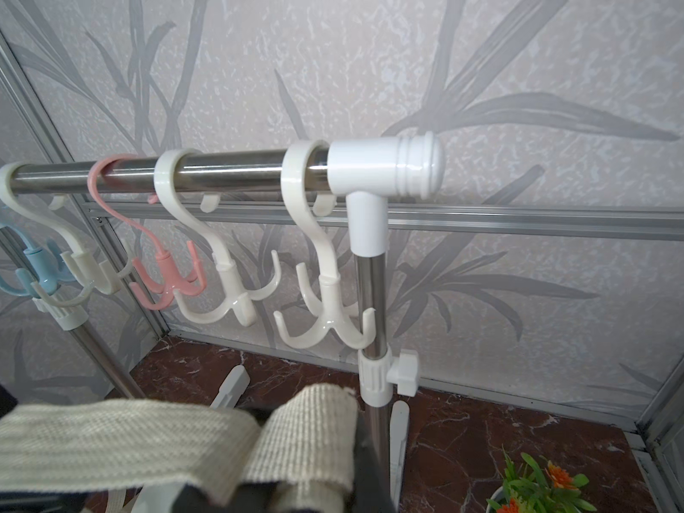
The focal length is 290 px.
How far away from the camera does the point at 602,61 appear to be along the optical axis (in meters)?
0.327

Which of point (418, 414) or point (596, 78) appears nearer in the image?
point (596, 78)

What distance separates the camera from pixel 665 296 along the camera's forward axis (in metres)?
0.432

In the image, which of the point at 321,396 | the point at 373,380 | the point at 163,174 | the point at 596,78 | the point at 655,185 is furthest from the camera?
the point at 655,185

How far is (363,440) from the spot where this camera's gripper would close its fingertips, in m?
0.019

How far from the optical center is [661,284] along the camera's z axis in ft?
1.397

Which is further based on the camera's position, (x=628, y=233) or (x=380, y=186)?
(x=628, y=233)

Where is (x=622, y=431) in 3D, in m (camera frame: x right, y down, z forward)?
(0.513, 0.299, 0.525)

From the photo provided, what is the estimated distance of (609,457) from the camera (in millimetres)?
495

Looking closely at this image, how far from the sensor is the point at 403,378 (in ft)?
0.704

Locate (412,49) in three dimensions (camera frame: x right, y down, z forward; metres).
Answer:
(0.091, -0.250, 0.375)

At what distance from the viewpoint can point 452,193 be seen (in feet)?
1.484

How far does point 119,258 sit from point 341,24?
0.763 metres

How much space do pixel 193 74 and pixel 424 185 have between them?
515 mm

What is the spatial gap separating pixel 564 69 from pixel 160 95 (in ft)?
2.022

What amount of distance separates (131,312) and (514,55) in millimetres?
1020

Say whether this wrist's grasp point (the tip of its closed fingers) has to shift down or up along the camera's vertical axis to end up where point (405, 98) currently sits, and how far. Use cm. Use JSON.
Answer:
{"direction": "up", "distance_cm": 25.8}

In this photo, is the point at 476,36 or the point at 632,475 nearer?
the point at 476,36

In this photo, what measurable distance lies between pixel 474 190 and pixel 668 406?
0.495 meters

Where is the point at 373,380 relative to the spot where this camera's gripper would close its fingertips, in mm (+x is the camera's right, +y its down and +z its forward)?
(24, 38, 127)

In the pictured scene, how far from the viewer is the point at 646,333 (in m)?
0.469

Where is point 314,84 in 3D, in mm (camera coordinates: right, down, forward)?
(-42, -240, 432)

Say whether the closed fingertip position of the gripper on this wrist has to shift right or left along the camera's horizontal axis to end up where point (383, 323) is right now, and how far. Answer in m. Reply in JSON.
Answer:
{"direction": "right", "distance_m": 0.028}

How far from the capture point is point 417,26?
0.361 m

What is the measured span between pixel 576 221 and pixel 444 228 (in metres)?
0.166

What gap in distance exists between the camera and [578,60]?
33.3 centimetres

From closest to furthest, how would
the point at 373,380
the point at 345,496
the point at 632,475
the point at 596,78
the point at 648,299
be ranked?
the point at 345,496
the point at 373,380
the point at 596,78
the point at 648,299
the point at 632,475
